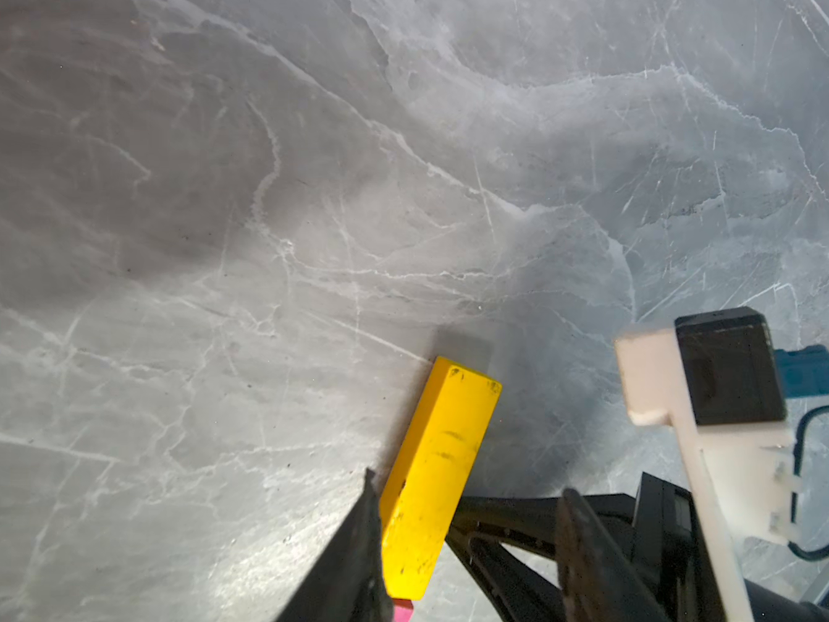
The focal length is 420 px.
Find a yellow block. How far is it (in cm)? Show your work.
Location: (446, 432)
Edge pixels: (392, 467), (461, 493)
Span in pixels = sqrt((461 - 392)^2 + (493 - 467)^2) = 74 px
Real span ≈ 3.2 cm
Depth = focal length * real span / span in pixels = 420 * 3.2 / 74 = 18.2 cm
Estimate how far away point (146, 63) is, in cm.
12.8
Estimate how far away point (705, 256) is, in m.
0.271
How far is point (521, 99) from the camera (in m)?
0.193
